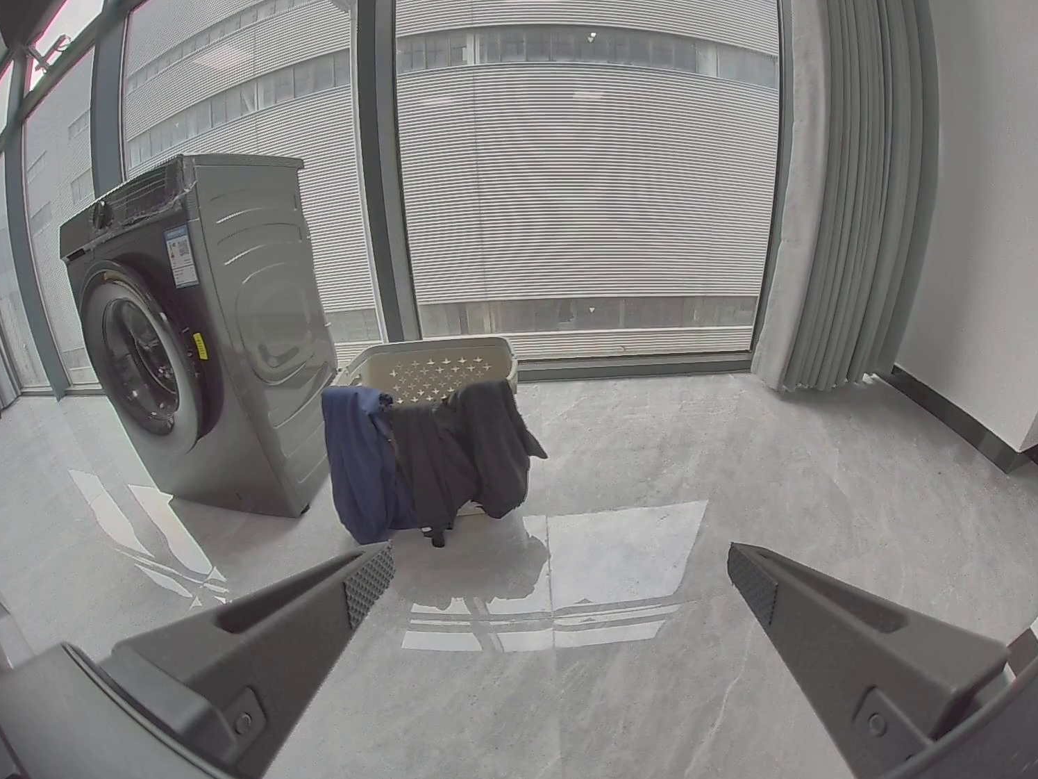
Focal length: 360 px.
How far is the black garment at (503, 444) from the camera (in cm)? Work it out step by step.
Actual size: about 12.6 cm
Edges: (470, 456), (532, 435)
Size in the image = sqrt((532 - 470)^2 + (456 - 435)^2) = 65 px
Depth = focal length * actual size / size in the image = 360 * 12.6 / 65 = 69.8 cm
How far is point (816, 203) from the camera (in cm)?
94.7
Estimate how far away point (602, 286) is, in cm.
135.6
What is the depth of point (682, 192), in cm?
121.4
